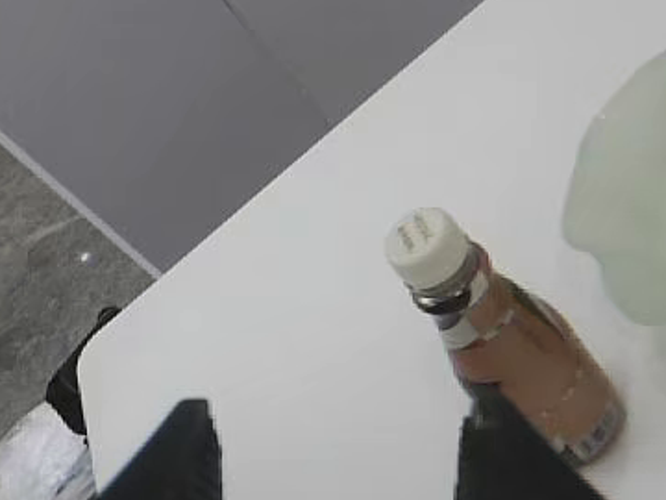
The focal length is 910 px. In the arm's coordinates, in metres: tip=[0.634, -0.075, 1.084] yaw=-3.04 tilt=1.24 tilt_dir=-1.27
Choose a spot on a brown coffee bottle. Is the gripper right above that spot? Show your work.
Brown coffee bottle: at (517, 341)
Going straight down, the gripper lands: below the image
Error right in the image ≈ -0.033 m
Error up in the image ≈ 0.173 m
Image right, in the arm's axes = (cos(yaw), sin(yaw)) = (cos(-3.04), sin(-3.04)) = (-0.995, -0.101)
Image up, in the arm's axes = (-sin(yaw), cos(yaw)) = (0.101, -0.995)
Move = error right × image right + error up × image up = -0.033 × (-0.995, -0.101) + 0.173 × (0.101, -0.995) = (0.050, -0.169) m
Target = tip + move = (0.634, -0.075) + (0.050, -0.169) = (0.684, -0.244) m
Distance to move = √(0.050² + (-0.169)²) = 0.176 m
Lined up (within 0.02 m)? 0.176 ≥ 0.02, so no
